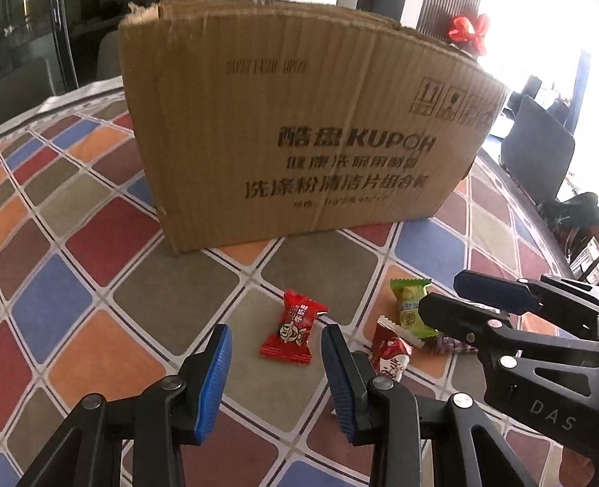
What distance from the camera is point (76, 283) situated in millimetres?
151

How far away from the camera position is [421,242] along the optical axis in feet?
0.74

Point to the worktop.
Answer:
(190, 280)

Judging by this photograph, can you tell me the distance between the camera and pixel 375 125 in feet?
0.44

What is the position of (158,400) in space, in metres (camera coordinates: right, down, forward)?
(-0.040, 0.045, 0.062)

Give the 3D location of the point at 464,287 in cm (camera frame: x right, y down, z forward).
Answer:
(10.7, 2.6, 15.3)

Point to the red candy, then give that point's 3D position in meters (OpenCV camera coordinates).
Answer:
(296, 330), at (-0.001, 0.047, 0.146)

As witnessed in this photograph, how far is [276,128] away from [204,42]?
0.05m

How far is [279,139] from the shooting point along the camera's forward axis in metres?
0.13

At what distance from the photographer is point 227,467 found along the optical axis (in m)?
0.11

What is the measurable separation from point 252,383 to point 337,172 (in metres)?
0.13

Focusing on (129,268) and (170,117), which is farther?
(129,268)

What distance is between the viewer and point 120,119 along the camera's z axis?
29.4 cm

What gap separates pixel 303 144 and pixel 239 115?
37 millimetres

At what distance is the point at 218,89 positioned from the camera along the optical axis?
0.316ft

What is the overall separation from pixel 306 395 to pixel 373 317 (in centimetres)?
6.8

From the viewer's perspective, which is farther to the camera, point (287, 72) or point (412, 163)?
point (412, 163)

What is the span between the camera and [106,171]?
8.88 inches

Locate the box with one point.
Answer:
[302,136]

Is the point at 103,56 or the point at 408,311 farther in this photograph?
the point at 103,56
